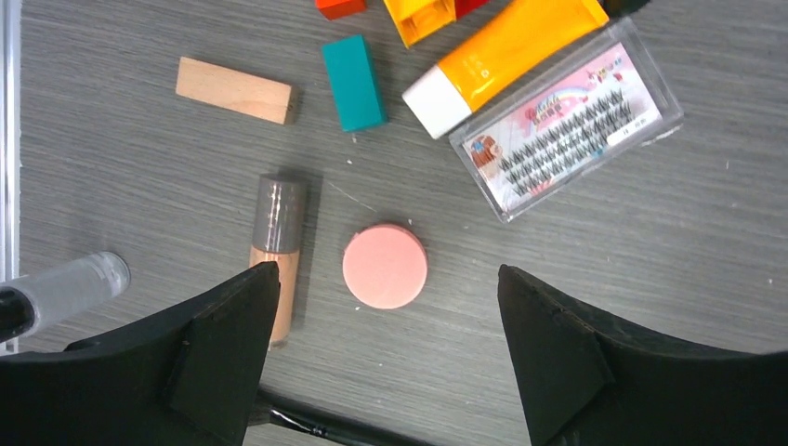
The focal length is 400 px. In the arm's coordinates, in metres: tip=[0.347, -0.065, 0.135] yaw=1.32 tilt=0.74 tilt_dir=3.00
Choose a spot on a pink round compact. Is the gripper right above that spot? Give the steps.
Pink round compact: at (384, 264)
Going straight down, the gripper lands at: (406, 230)
Gap right in the picture ≈ -0.014 m
Gap up in the picture ≈ -0.022 m
Picture right, in the arm's axes = (cos(yaw), sin(yaw)) = (cos(1.32), sin(1.32)) = (0.248, 0.969)
Picture up, in the arm's axes = (-sin(yaw), cos(yaw)) = (-0.969, 0.248)
Move = gap right × picture right + gap up × picture up = -0.014 × (0.248, 0.969) + (-0.022) × (-0.969, 0.248) = (0.018, -0.019) m
Target = tip + move = (0.347, -0.065) + (0.018, -0.019) = (0.365, -0.084) m
Length of the move = √(0.018² + (-0.019)²) = 0.026 m
Lined up (within 0.02 m)? 0.026 ≥ 0.02, so no
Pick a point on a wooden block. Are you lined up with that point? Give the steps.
Wooden block: at (212, 84)
Going straight down, the gripper lands at: (406, 230)
Gap right in the picture ≈ -0.122 m
Gap up in the picture ≈ 0.090 m
Picture right, in the arm's axes = (cos(yaw), sin(yaw)) = (cos(1.32), sin(1.32)) = (0.248, 0.969)
Picture up, in the arm's axes = (-sin(yaw), cos(yaw)) = (-0.969, 0.248)
Move = gap right × picture right + gap up × picture up = -0.122 × (0.248, 0.969) + 0.090 × (-0.969, 0.248) = (-0.117, -0.096) m
Target = tip + move = (0.347, -0.065) + (-0.117, -0.096) = (0.230, -0.161) m
Length of the move = √((-0.117)² + (-0.096)²) = 0.151 m
Lined up (within 0.02 m)? 0.151 ≥ 0.02, so no
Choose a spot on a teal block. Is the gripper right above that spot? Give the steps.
Teal block: at (346, 53)
Going straight down, the gripper lands at: (406, 230)
Gap right in the picture ≈ -0.034 m
Gap up in the picture ≈ 0.103 m
Picture right, in the arm's axes = (cos(yaw), sin(yaw)) = (cos(1.32), sin(1.32)) = (0.248, 0.969)
Picture up, in the arm's axes = (-sin(yaw), cos(yaw)) = (-0.969, 0.248)
Move = gap right × picture right + gap up × picture up = -0.034 × (0.248, 0.969) + 0.103 × (-0.969, 0.248) = (-0.108, -0.007) m
Target = tip + move = (0.347, -0.065) + (-0.108, -0.007) = (0.239, -0.072) m
Length of the move = √((-0.108)² + (-0.007)²) = 0.108 m
Lined up (within 0.02 m)? 0.108 ≥ 0.02, so no
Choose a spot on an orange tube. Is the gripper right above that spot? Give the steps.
Orange tube: at (537, 25)
Going straight down, the gripper lands at: (406, 230)
Gap right in the picture ≈ 0.073 m
Gap up in the picture ≈ 0.117 m
Picture right, in the arm's axes = (cos(yaw), sin(yaw)) = (cos(1.32), sin(1.32)) = (0.248, 0.969)
Picture up, in the arm's axes = (-sin(yaw), cos(yaw)) = (-0.969, 0.248)
Move = gap right × picture right + gap up × picture up = 0.073 × (0.248, 0.969) + 0.117 × (-0.969, 0.248) = (-0.095, 0.100) m
Target = tip + move = (0.347, -0.065) + (-0.095, 0.100) = (0.252, 0.035) m
Length of the move = √((-0.095)² + 0.100²) = 0.138 m
Lined up (within 0.02 m)? 0.138 ≥ 0.02, so no
